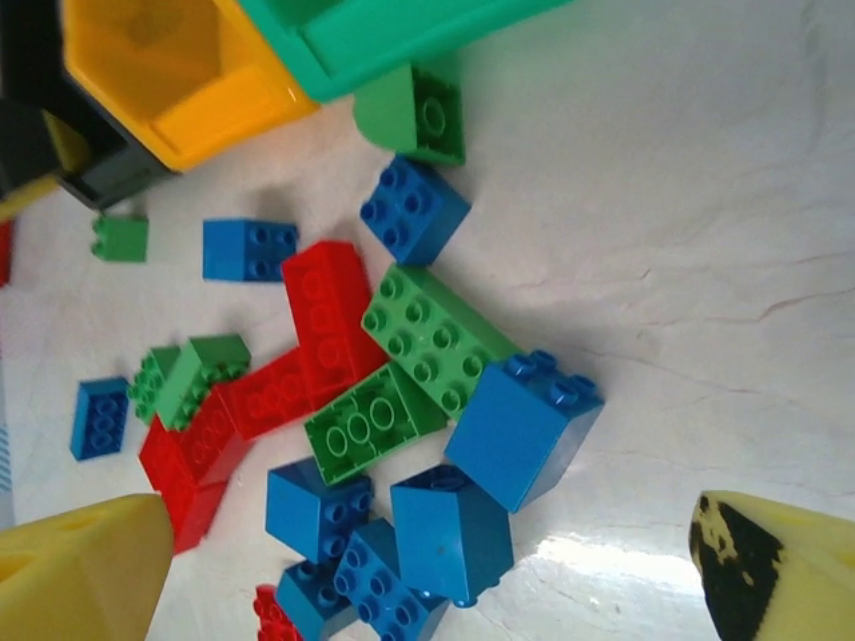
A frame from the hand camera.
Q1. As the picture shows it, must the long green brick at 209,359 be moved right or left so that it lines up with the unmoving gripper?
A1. Right.

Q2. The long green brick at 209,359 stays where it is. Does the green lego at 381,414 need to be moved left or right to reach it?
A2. Left.

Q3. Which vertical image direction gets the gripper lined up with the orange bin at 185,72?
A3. Up.

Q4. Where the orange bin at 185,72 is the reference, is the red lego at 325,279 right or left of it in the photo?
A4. Right.

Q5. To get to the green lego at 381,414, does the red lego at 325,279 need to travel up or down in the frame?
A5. Down.

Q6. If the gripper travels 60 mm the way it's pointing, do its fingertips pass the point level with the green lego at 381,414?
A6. Nope.

